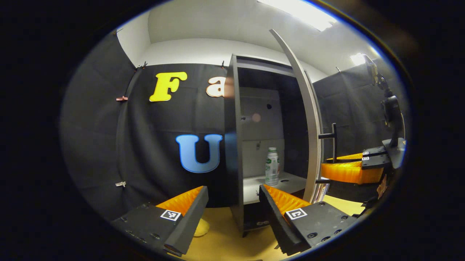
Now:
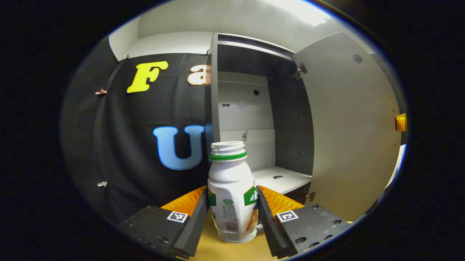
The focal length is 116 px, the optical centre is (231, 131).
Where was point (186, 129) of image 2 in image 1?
[206, 137]
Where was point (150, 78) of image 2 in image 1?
[172, 88]
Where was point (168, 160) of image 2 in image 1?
[189, 164]
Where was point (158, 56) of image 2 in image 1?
[177, 65]
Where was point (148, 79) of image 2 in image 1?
[169, 89]
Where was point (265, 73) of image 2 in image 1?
[277, 88]
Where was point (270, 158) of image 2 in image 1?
[279, 164]
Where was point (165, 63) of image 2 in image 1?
[184, 74]
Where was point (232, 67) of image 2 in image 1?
[249, 83]
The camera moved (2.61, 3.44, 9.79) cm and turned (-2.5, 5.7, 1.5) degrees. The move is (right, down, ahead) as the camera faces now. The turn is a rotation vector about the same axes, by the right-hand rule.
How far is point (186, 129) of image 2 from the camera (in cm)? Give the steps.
Match in image 1: (206, 137)
Lens distortion: small
With the camera's turn undone = (206, 137) rotated by (2.5, -5.7, -1.5) degrees = (194, 133)
Parallax in x = 194 - 186 = 8 px, too small to triangulate
Depth ~ 67.9 cm
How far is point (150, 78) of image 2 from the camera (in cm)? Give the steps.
Match in image 1: (172, 88)
Lens distortion: too large to triangulate
Depth ~ 60.3 cm
